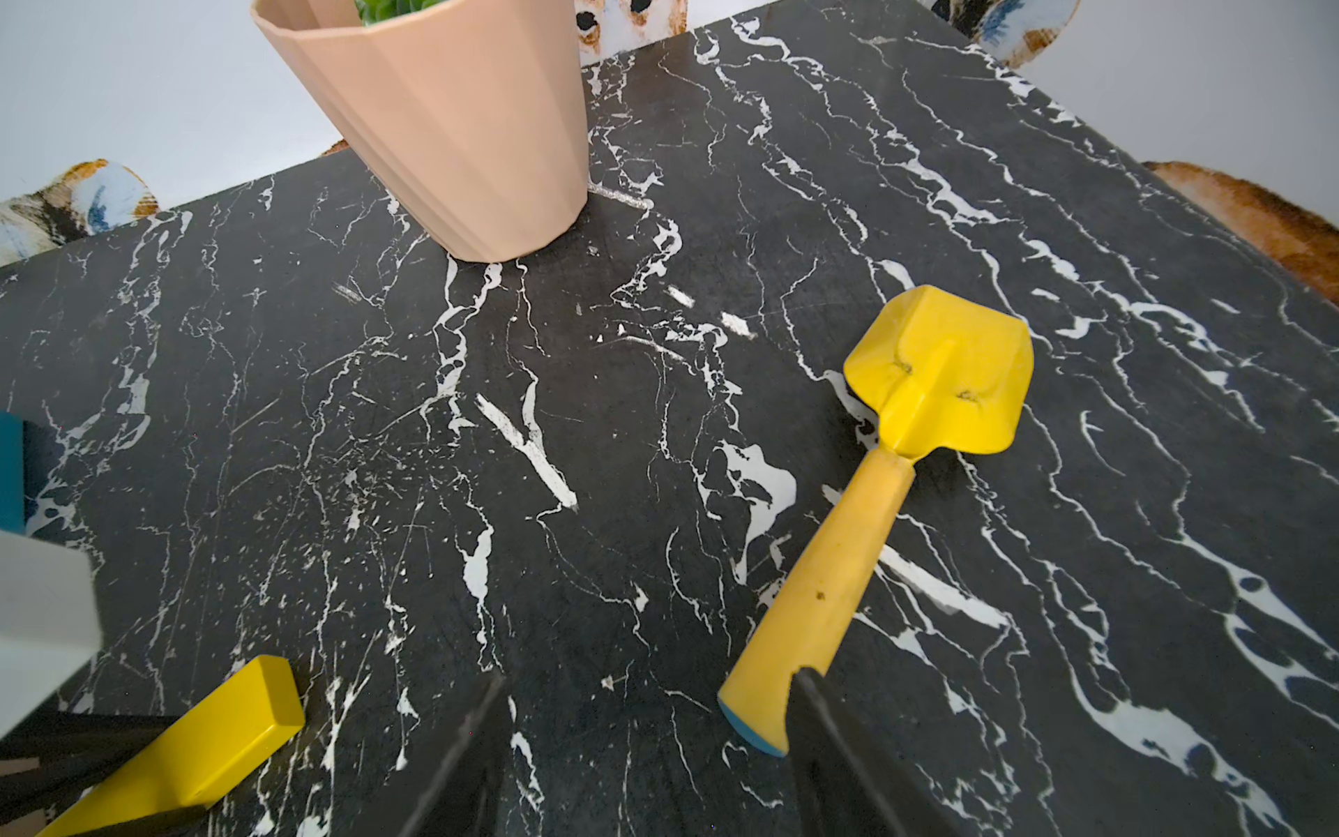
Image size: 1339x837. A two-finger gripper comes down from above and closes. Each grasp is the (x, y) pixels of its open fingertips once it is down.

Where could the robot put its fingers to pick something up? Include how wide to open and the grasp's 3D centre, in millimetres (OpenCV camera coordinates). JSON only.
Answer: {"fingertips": [[828, 458], [925, 515]], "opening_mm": 40, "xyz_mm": [89, 23, 186]}

